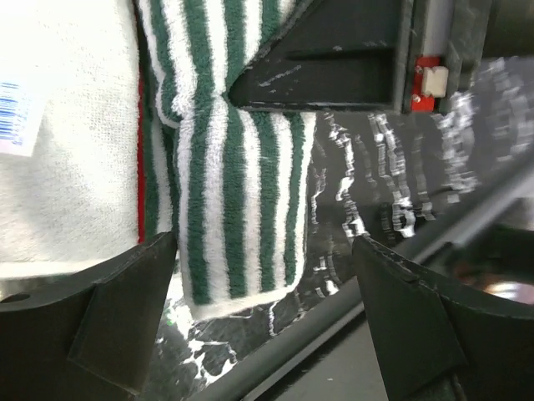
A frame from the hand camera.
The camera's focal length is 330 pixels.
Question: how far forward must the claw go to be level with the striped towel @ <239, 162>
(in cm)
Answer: 2.5 centimeters

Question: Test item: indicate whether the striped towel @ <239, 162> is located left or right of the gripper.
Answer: Left

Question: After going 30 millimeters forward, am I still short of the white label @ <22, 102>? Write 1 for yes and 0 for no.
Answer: 1

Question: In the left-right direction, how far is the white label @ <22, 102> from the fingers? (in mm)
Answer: Left: 114 millimeters

